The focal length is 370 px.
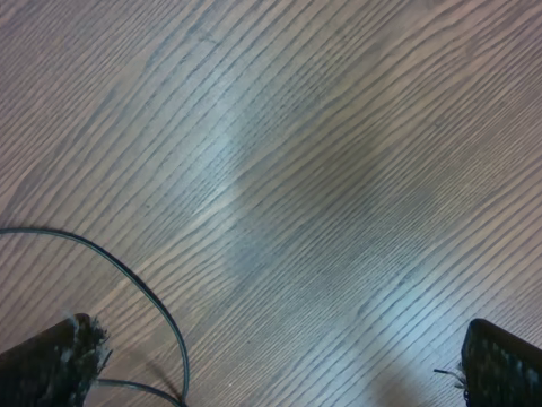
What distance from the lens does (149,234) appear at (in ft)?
1.068

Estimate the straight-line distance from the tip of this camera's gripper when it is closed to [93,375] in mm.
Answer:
48

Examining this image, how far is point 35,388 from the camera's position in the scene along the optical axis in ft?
0.231

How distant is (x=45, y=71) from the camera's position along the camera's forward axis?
302 millimetres

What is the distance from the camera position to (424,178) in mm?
311

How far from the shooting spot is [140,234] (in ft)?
1.068

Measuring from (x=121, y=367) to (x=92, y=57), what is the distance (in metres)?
0.277

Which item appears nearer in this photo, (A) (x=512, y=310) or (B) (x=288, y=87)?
(B) (x=288, y=87)

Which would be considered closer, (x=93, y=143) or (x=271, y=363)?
(x=93, y=143)

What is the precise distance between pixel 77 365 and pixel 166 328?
0.902 ft

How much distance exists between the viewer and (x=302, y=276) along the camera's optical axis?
33.0 cm

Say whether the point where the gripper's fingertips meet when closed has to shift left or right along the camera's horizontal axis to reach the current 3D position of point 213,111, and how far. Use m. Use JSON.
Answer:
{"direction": "left", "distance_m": 0.051}

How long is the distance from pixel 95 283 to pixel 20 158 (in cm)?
12.3

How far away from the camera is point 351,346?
342 millimetres

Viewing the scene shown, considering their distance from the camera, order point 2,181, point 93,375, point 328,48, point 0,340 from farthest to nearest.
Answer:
point 0,340
point 2,181
point 328,48
point 93,375

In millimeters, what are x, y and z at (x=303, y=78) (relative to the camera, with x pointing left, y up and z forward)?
(-27, 102, 299)

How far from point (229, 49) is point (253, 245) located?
0.543 ft

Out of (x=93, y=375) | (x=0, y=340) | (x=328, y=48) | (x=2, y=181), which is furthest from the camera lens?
(x=0, y=340)

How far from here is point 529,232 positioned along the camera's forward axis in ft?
1.046

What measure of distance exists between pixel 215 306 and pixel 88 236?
0.127 m

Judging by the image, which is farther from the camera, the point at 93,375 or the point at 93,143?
the point at 93,143

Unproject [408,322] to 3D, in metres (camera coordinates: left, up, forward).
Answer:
(-0.129, -0.111, 0.337)

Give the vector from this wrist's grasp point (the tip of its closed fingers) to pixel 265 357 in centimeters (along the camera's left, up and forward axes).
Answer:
(0.8, -11.1, 25.1)

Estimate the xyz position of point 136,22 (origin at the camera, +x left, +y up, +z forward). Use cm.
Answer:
(10.7, 14.4, 29.4)

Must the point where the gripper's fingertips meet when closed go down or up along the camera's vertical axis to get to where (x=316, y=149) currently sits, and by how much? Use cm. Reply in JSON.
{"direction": "up", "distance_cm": 8.0}

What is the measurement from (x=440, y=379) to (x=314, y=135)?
0.265 m

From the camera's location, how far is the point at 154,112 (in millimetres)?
306
